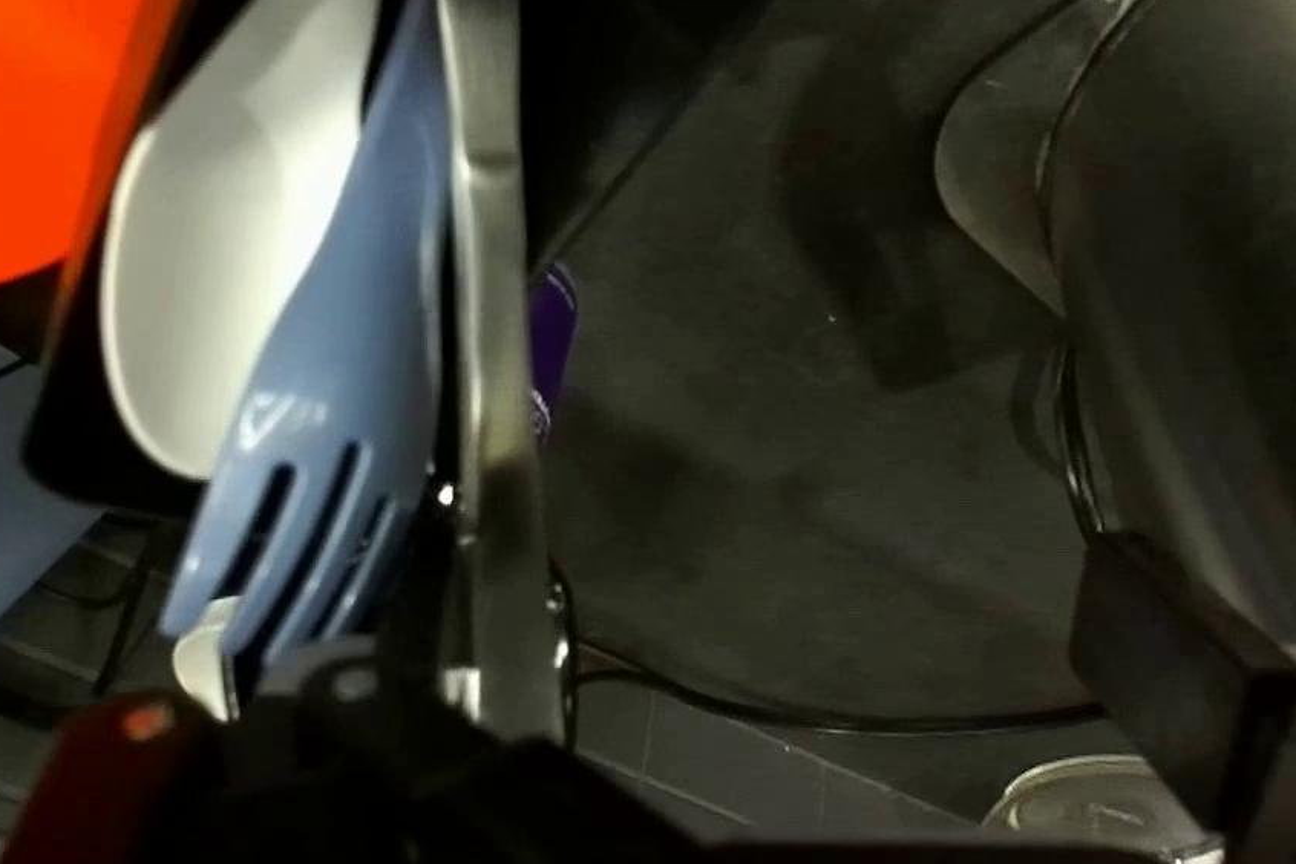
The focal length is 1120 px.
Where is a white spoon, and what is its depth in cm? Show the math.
Position in the image: (236, 166)
Endpoints: (154, 121), (335, 207)
Size in pixels = √((335 - 154)² + (207 - 121)²) = 200 px
Physical size ≈ 2.5 cm
Distance = focal length · physical size / size in pixels = 1120 · 2.5 / 200 = 14.0 cm
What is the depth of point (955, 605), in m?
0.447
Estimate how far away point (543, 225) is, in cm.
16.7
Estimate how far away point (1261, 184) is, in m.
0.201
